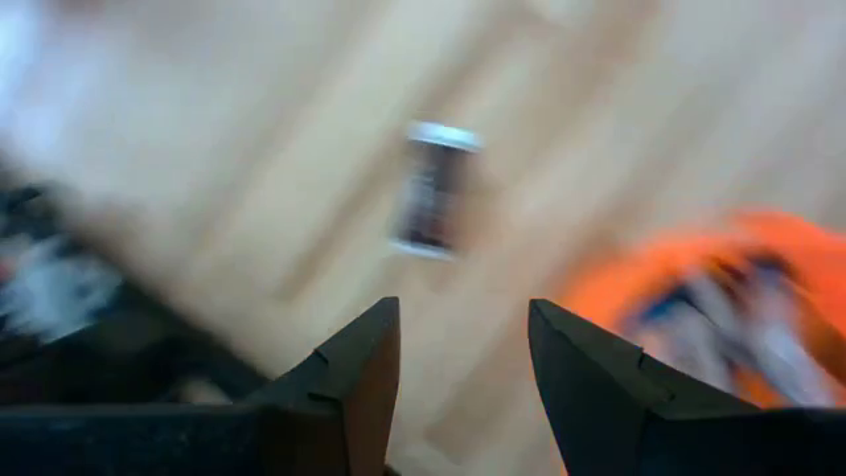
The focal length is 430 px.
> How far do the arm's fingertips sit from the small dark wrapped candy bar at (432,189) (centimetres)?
15.1
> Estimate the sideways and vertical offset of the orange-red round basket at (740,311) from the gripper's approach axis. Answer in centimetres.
right 14.3, down 4.7
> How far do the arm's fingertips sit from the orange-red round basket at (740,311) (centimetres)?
17.3
